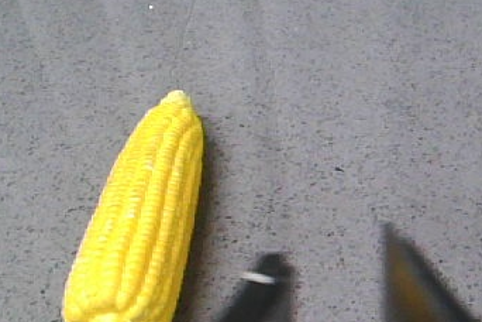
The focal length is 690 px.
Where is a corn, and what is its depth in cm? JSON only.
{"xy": [121, 295], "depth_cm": 29.3}
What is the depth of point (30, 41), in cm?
56.1
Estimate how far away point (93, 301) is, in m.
0.293
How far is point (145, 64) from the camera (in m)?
0.524
